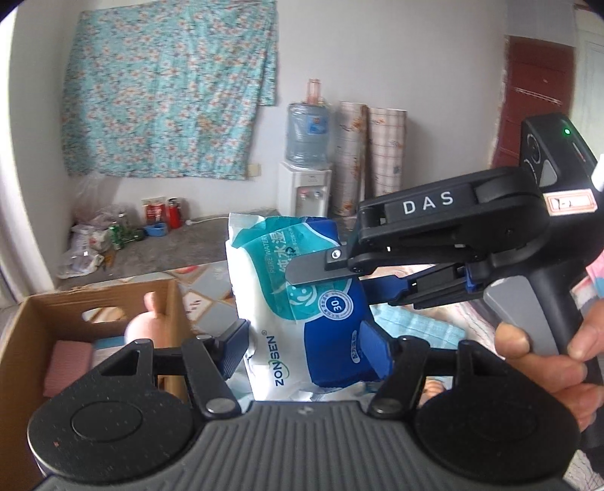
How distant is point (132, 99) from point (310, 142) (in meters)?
1.176

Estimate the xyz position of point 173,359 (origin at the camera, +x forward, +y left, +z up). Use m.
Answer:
(0.086, 0.046, -0.035)

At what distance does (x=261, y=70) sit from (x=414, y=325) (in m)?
1.699

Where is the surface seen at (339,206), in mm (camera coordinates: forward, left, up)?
(1994, -243, 370)

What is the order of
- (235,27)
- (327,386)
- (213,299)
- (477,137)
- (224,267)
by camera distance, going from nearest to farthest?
(327,386) < (213,299) < (224,267) < (235,27) < (477,137)

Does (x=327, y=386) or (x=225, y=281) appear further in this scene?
(x=225, y=281)

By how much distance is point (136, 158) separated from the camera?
58.84 inches

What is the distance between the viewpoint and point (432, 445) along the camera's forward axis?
0.146ft

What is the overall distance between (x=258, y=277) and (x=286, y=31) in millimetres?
1861

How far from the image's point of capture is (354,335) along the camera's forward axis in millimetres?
139

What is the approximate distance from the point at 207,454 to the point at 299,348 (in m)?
0.094

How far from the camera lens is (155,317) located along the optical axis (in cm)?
34.0

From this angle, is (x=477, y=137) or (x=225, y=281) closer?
(x=225, y=281)

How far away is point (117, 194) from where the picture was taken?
1.581m

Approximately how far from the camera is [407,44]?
1540mm

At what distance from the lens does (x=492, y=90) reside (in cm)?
190.8

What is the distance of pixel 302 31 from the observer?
136.1cm
